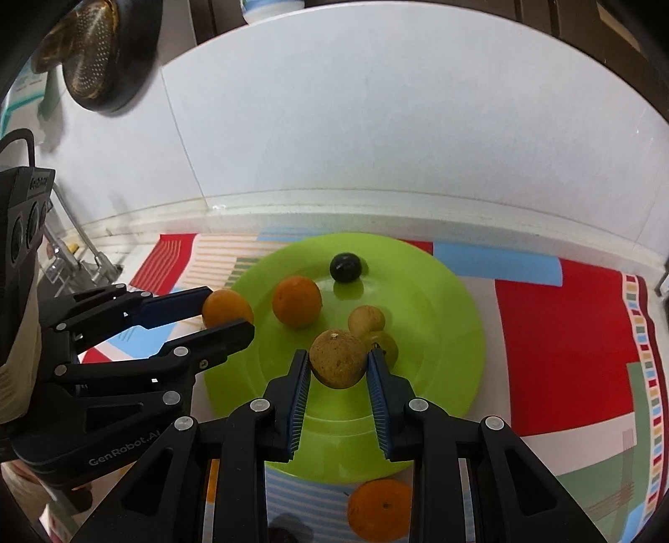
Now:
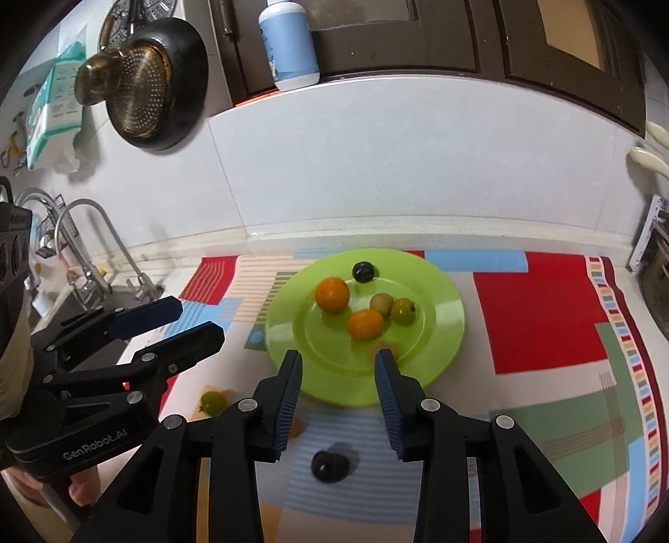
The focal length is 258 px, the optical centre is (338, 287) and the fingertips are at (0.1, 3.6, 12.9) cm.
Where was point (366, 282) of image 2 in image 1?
[348, 283]
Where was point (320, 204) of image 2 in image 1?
[296, 170]
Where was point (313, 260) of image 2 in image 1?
[283, 245]
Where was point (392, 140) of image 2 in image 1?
[398, 86]
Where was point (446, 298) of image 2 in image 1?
[460, 318]
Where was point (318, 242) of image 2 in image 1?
[291, 221]
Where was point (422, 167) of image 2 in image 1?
[440, 127]
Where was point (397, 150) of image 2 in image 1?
[405, 100]
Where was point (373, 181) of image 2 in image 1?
[370, 139]
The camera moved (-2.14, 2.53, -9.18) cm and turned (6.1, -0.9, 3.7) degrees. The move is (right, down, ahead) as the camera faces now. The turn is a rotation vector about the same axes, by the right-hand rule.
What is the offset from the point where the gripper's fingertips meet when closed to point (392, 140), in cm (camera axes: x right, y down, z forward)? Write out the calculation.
Match in image 1: (398, 86)
Lens distortion: too large to triangulate
Estimated depth ≈ 26.5 cm
Right of the camera ≈ 6.4 cm
Down from the camera ≈ -17.3 cm
From the fingertips = (right, down, depth) - fingertips = (6.4, -17.3, 26.5) - (0.1, 3.6, 12.9) = (6.3, -20.9, 13.6) cm
Would closing now pinch that exact spot? no
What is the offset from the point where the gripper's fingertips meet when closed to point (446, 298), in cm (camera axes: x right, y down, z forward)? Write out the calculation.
Match in image 1: (460, 318)
Lens distortion: small
With the camera's turn undone = (460, 318) rotated by (-6.1, 0.9, -3.7) degrees = (470, 338)
Disparity in y = 338 - 298 = 40 px
Pixels from centre = 338 - 287 = 51 px
Depth = (focal length * move down - pixels from centre * move ahead) / disparity = (258 * 2.53 - 51 * (-9.18)) / 40 = (652.74 - (-468.18)) / 40 = 1120.92 / 40 = 28.0 cm
Right of the camera ≈ 12.6 cm
Down from the camera ≈ 1.3 cm
From the fingertips = (right, down, depth) - fingertips = (12.6, 1.3, 28.0) - (0.1, 3.6, 12.9) = (12.5, -2.3, 15.1) cm
Would closing now pinch that exact spot? no
